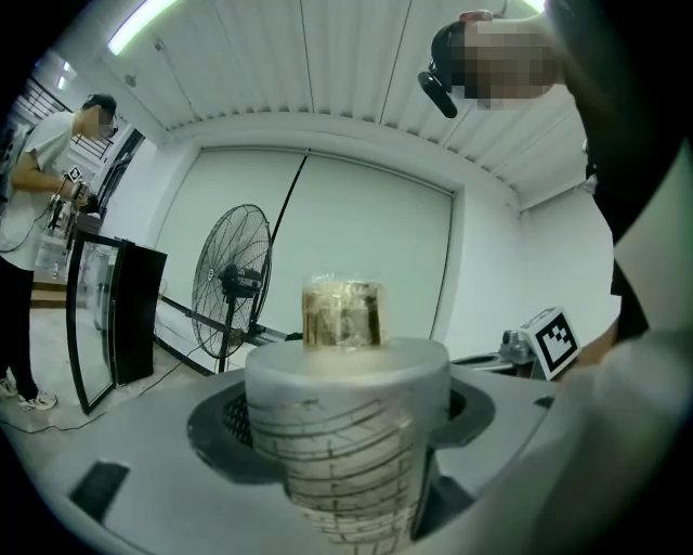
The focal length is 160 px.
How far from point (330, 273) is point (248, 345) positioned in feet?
3.57

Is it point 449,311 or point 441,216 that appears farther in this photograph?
point 441,216

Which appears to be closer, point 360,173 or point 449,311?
point 449,311

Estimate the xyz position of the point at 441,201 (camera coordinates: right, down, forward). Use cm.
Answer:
(108.8, -87.4, 158.9)

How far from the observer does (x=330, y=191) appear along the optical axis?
156.1 cm

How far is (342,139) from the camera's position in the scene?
1.37 m

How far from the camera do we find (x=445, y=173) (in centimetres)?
137.0

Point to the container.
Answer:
[347, 433]

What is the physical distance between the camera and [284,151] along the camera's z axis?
1575 millimetres

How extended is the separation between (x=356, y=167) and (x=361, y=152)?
0.17 m

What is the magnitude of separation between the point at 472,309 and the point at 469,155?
1666 millimetres

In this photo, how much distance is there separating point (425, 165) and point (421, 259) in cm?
99.3

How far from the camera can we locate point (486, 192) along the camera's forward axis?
1404 millimetres

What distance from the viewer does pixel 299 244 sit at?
1.51 m

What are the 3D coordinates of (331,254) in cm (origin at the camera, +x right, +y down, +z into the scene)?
(-12.5, -22.5, 151.2)

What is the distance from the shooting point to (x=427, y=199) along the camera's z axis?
1583 mm

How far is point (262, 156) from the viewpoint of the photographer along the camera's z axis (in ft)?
5.13
